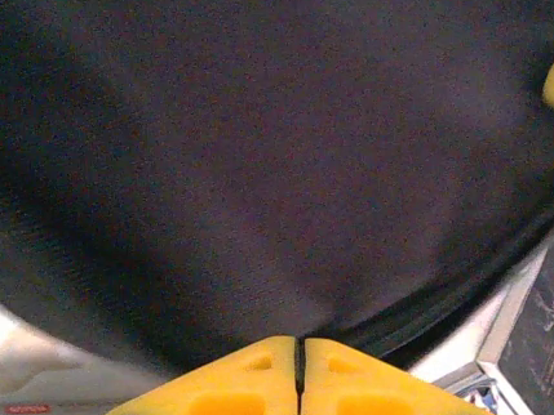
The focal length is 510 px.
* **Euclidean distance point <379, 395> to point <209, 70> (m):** 0.154
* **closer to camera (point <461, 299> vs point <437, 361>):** point <461, 299>
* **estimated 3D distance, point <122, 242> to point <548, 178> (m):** 0.174
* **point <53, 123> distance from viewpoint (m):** 0.177
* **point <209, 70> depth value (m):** 0.198
